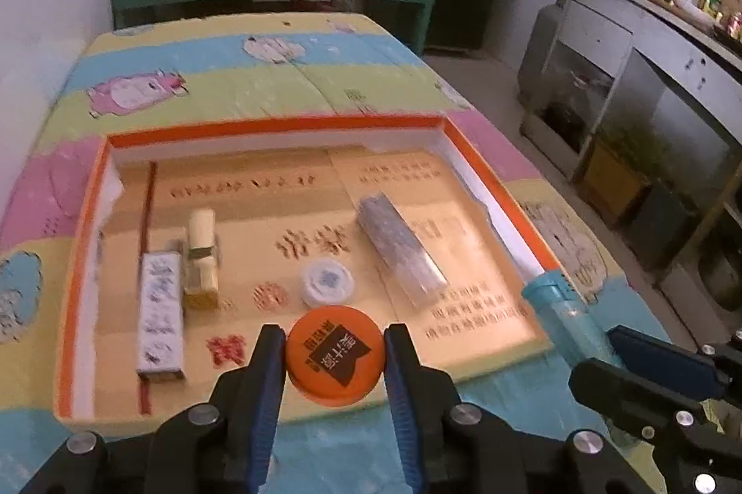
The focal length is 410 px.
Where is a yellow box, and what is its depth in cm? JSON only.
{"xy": [201, 258], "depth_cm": 22.8}
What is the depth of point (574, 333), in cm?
13.3
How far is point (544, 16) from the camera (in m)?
1.408
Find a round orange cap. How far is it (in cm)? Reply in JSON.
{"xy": [335, 363], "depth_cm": 11.2}
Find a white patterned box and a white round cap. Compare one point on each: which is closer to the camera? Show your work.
White patterned box: pixel (160, 314), depth: about 20.6 cm
White round cap: pixel (326, 283), depth: about 23.6 cm
Comparison: 20.6 < 23.6
Closer: white patterned box
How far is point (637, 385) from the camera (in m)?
0.102
